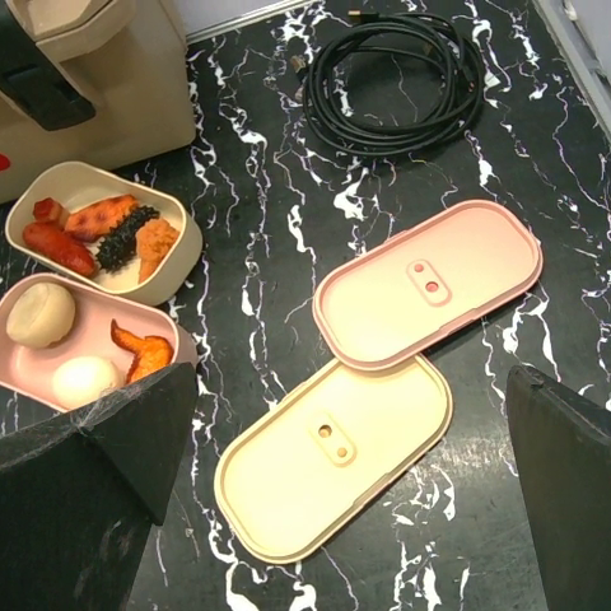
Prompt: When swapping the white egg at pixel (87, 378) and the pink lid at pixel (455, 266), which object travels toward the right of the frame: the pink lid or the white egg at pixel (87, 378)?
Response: The white egg

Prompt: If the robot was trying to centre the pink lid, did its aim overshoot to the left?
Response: Yes

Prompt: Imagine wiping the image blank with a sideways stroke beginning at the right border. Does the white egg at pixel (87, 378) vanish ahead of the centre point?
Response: No

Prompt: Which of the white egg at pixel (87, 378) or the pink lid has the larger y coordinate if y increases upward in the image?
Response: The pink lid

